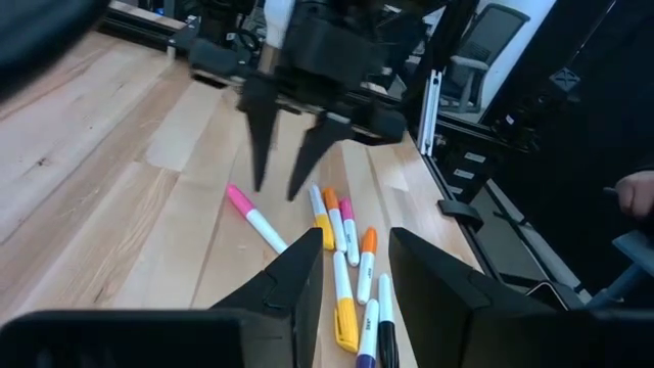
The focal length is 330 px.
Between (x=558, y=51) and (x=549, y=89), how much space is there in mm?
2295

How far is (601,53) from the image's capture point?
209.1cm

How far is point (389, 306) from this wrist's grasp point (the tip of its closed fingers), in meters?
0.17

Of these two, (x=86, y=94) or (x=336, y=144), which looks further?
(x=336, y=144)

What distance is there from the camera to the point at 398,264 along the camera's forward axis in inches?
3.84

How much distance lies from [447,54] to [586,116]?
2166 mm

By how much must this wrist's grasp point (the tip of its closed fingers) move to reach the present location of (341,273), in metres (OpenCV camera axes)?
(0.000, 0.051, 0.160)

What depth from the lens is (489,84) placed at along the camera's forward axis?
270.5 centimetres

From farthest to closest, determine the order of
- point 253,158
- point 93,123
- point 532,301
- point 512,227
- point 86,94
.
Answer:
1. point 512,227
2. point 86,94
3. point 93,123
4. point 253,158
5. point 532,301

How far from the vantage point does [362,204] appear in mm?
373

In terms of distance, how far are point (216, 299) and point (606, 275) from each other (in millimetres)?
2407

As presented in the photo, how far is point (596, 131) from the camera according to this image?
2053mm

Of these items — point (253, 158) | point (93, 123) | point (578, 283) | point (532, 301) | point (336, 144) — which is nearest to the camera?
point (532, 301)

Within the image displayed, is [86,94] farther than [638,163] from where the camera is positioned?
No

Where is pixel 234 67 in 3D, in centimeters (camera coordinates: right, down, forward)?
(-7.0, -8.9, 24.6)

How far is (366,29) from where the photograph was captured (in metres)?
0.25

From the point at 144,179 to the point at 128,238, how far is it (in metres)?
0.07

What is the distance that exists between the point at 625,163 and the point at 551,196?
1.549ft

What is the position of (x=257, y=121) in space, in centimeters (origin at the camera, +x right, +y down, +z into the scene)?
(-5.7, -5.2, 25.9)

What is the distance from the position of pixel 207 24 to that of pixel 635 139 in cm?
235.2

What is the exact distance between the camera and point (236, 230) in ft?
0.92

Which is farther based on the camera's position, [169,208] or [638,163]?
[638,163]

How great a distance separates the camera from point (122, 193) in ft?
0.89

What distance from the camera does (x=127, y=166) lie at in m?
0.30

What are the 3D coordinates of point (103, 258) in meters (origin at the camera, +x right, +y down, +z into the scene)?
(-0.153, 0.048, 0.222)

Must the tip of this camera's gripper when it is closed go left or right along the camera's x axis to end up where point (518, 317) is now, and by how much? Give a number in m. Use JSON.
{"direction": "right", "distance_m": 0.017}

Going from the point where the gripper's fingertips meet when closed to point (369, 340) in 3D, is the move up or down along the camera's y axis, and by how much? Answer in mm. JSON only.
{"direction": "down", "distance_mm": 87}
